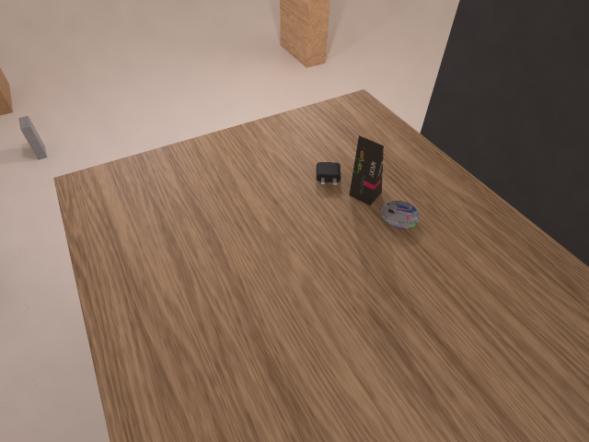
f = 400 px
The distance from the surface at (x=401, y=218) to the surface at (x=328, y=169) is 16.2 centimeters.
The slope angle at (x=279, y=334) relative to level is 0 degrees.
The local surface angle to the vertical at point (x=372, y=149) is 0 degrees.
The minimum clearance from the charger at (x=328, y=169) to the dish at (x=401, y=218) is 9.4 centimeters.
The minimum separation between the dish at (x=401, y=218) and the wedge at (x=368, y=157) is 2.3 centimeters.
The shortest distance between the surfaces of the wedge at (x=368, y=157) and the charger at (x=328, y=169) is 2.7 centimeters.
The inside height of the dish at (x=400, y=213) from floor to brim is 1.0 centimeters.
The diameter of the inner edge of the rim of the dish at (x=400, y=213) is 6.1 centimeters.
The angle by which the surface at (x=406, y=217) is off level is 1 degree.
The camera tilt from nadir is 42 degrees.
